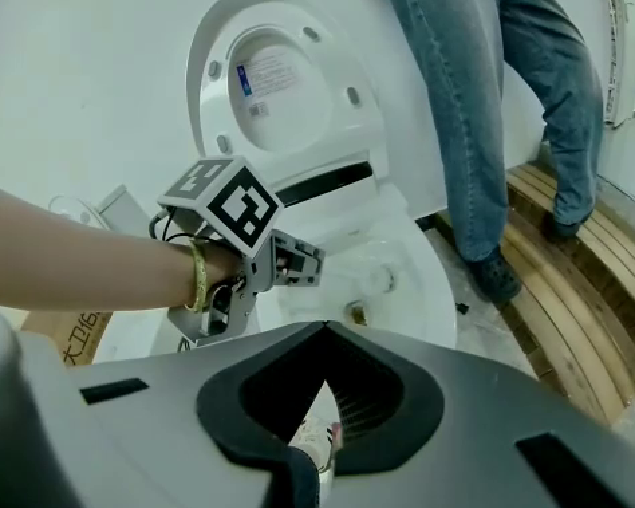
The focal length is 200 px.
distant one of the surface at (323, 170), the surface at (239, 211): surface at (323, 170)
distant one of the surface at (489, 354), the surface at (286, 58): surface at (489, 354)
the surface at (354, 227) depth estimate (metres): 0.473
